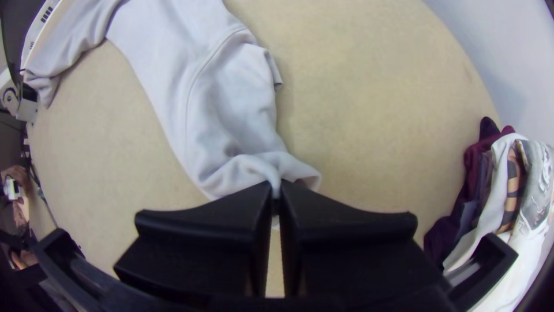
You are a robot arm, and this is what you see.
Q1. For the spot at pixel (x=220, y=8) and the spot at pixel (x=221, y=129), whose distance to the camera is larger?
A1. the spot at pixel (x=220, y=8)

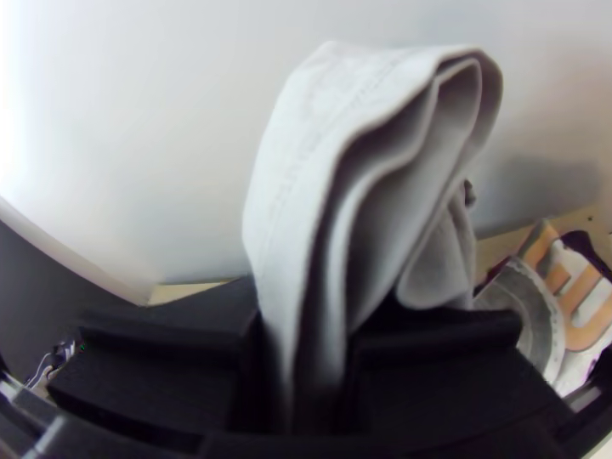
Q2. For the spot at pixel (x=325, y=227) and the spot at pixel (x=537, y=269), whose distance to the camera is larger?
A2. the spot at pixel (x=537, y=269)

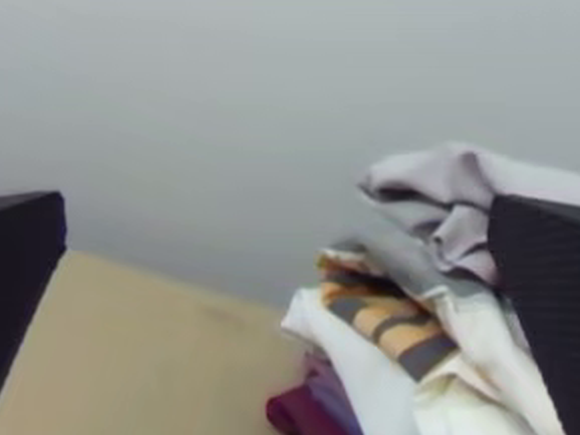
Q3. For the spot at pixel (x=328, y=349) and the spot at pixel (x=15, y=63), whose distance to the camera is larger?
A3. the spot at pixel (x=15, y=63)

